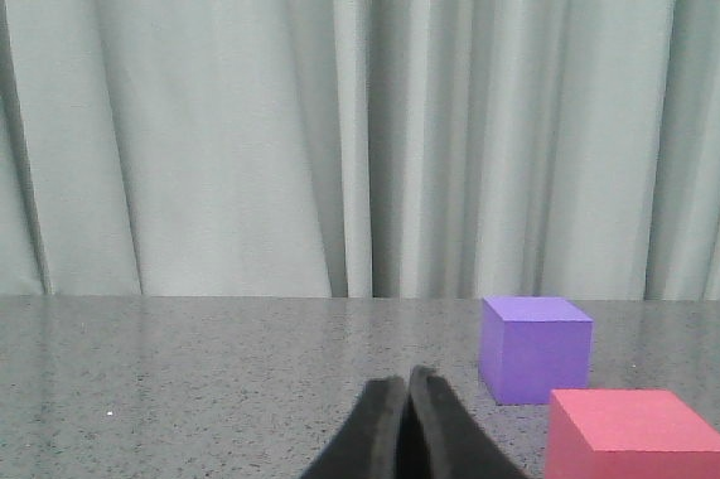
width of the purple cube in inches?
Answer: approximately 3.2 inches
